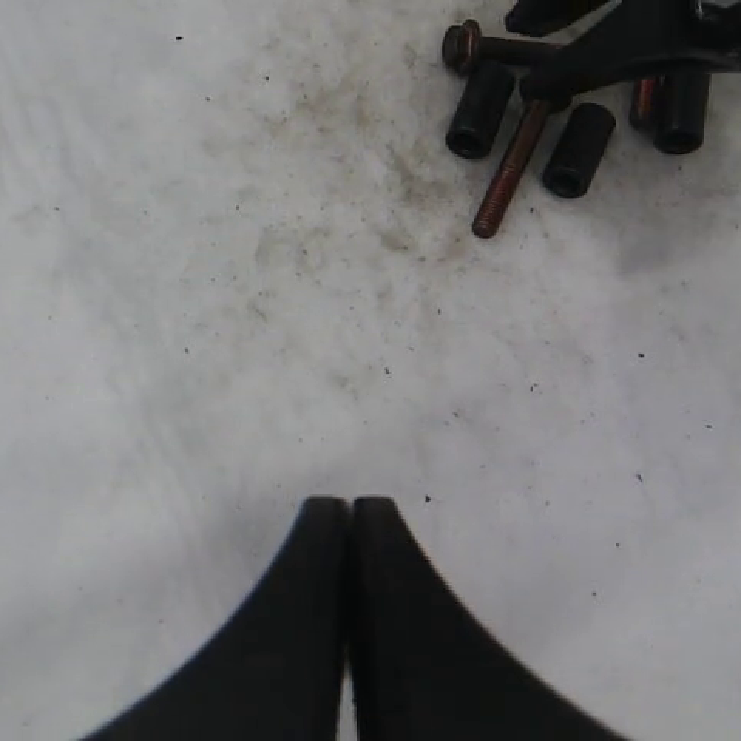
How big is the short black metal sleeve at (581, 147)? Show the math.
True size ≈ 3.8 cm
Opposite edges: (559, 196), (600, 106)
Size in the image = √((600 - 559)² + (196 - 106)²) = 99 px
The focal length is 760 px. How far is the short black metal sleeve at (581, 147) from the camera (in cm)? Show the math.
Distance = focal length · true size / size in the image = 760 · 3.8 / 99 = 29.2 cm
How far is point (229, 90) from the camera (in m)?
0.29
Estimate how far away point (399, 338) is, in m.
0.27
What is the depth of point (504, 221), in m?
0.29
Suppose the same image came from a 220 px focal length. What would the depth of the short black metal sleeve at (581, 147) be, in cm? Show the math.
Distance = focal length · true size / size in the image = 220 · 3.8 / 99 = 8.4 cm
